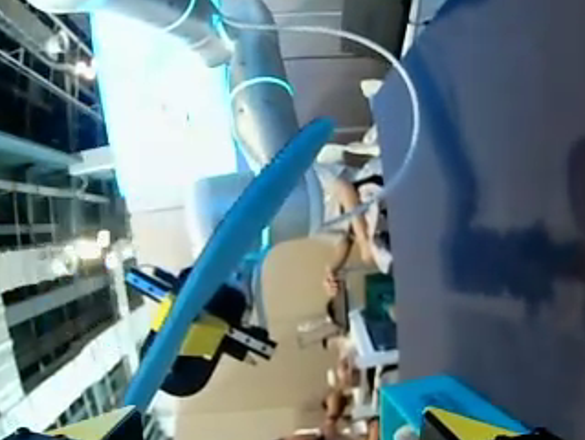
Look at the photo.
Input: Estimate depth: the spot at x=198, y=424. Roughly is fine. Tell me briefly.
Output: From the viewpoint of this photo, the spot at x=198, y=424 is 2.5m away.
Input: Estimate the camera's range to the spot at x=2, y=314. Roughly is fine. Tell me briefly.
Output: Relative to the camera, the spot at x=2, y=314 sits at a depth of 3.6m.
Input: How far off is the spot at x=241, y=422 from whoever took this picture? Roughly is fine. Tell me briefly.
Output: From where the picture was taken, the spot at x=241, y=422 is about 2.5m away.
